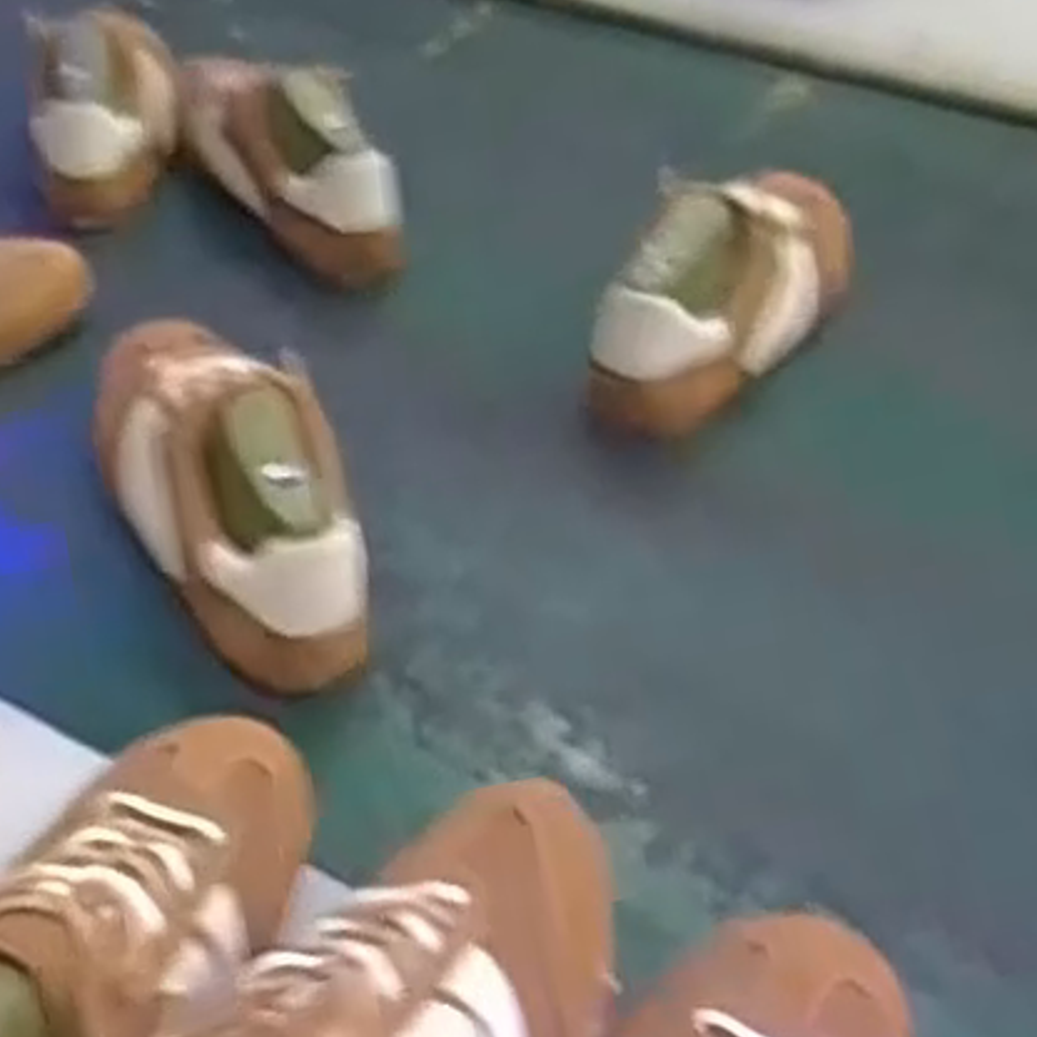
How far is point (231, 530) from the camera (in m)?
0.768
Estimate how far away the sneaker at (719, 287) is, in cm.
95.3
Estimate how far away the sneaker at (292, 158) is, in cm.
109.0
